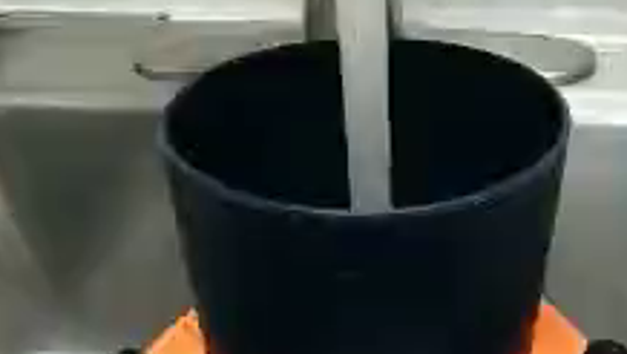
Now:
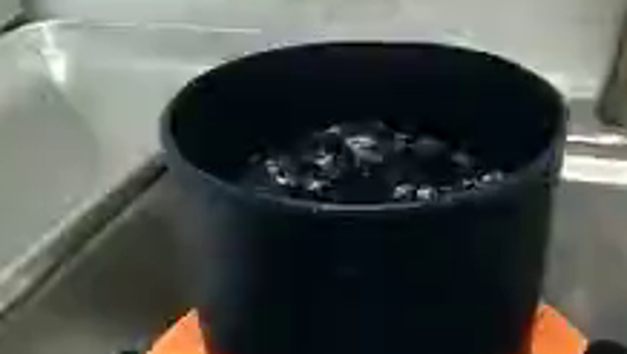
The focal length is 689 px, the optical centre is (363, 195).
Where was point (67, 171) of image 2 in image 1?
out of view
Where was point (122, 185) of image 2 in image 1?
out of view
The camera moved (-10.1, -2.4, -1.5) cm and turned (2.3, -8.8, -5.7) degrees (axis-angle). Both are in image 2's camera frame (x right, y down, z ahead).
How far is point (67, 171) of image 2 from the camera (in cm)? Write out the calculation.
In image 1: out of view, so can't triangulate
Depth by eye: about 41.4 cm
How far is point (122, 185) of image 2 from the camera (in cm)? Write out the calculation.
In image 1: out of view, so can't triangulate
Depth by eye: about 34.5 cm
